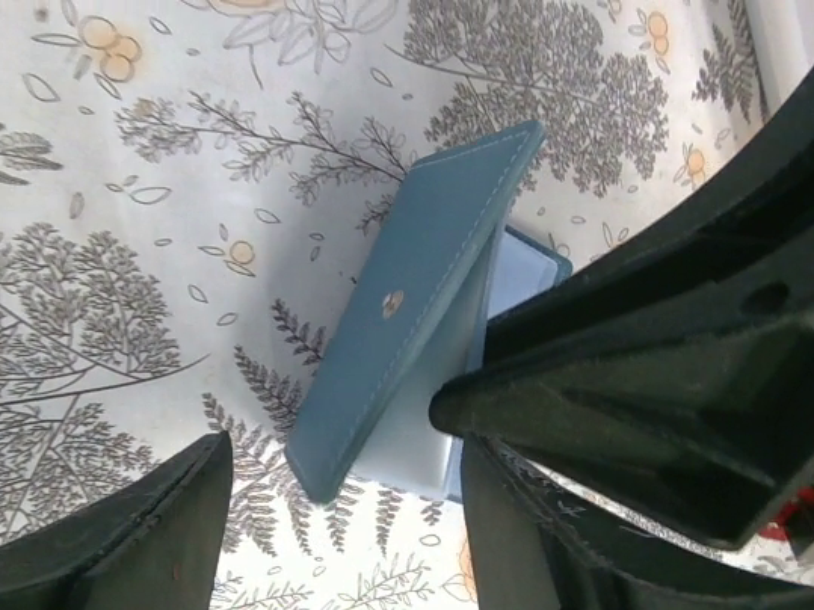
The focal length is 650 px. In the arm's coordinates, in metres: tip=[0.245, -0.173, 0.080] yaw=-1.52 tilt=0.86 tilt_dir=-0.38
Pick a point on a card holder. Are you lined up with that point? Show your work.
Card holder: pixel (416, 305)
Where the gripper would land if lowered vertically: (336, 444)
Gap right in the image ≈ 0.021 m
Gap up in the image ≈ 0.033 m
Image right, in the arm's axes = (cos(yaw), sin(yaw)) = (cos(-1.52), sin(-1.52)) = (0.051, -0.999)
Image up, in the arm's axes = (-sin(yaw), cos(yaw)) = (0.999, 0.051)
Move = gap right * image right + gap up * image up = 0.021 * (0.051, -0.999) + 0.033 * (0.999, 0.051) = (0.034, -0.019) m
New position = tip + move = (0.245, -0.173) + (0.034, -0.019) = (0.279, -0.192) m
Length of the move = sqrt(0.034^2 + (-0.019)^2) = 0.039 m
Lined up (within 0.02 m)? 0.039 >= 0.02, so no
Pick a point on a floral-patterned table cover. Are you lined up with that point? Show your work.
Floral-patterned table cover: pixel (56, 192)
Where the gripper would land if lowered vertically: (336, 444)
Gap right in the image ≈ -0.057 m
Gap up in the image ≈ 0.064 m
Image right, in the arm's axes = (cos(yaw), sin(yaw)) = (cos(-1.52), sin(-1.52)) = (0.051, -0.999)
Image up, in the arm's axes = (-sin(yaw), cos(yaw)) = (0.999, 0.051)
Move = gap right * image right + gap up * image up = -0.057 * (0.051, -0.999) + 0.064 * (0.999, 0.051) = (0.061, 0.060) m
New position = tip + move = (0.245, -0.173) + (0.061, 0.060) = (0.306, -0.113) m
Length of the move = sqrt(0.061^2 + 0.060^2) = 0.086 m
Lined up (within 0.02 m)? 0.086 >= 0.02, so no
